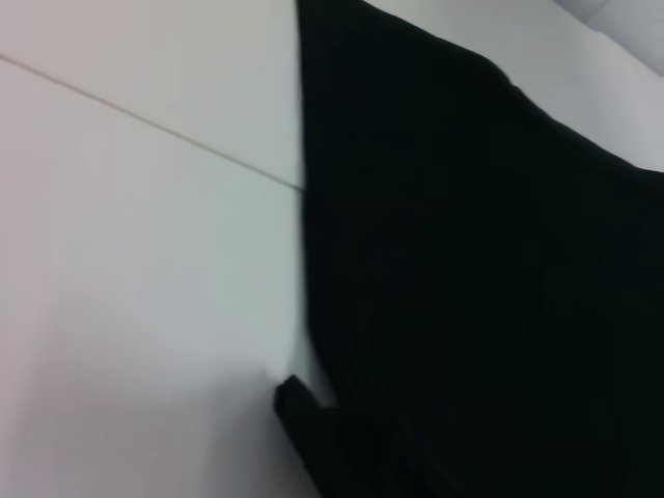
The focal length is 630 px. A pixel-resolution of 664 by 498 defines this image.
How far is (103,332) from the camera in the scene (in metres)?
0.256

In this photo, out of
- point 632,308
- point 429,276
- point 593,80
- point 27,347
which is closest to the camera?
point 27,347

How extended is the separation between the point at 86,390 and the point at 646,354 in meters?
0.429

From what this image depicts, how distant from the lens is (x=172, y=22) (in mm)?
383

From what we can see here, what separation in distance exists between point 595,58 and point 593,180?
31.0 cm

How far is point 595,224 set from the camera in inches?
22.36

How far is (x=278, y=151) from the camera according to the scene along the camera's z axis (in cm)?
37.7

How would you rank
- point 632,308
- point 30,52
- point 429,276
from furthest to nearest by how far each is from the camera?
point 632,308 → point 429,276 → point 30,52

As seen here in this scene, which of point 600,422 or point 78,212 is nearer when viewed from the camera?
point 78,212

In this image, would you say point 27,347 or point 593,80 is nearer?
point 27,347

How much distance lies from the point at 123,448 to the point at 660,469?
14.25 inches

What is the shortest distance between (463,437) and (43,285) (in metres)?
0.220

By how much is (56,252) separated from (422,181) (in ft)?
0.863

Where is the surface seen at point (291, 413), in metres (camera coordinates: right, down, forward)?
(-0.014, 0.068, 0.266)

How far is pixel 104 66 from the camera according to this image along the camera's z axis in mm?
332

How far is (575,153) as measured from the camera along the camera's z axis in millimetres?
625

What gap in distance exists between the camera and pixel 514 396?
37.8cm

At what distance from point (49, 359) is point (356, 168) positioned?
0.764ft

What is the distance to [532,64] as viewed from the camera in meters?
0.697

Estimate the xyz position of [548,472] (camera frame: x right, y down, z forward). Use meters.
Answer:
(0.126, 0.125, 0.360)

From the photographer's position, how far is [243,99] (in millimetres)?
384

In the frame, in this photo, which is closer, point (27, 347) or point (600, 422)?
point (27, 347)

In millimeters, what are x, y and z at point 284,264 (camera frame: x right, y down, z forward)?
(-21, 6, 332)
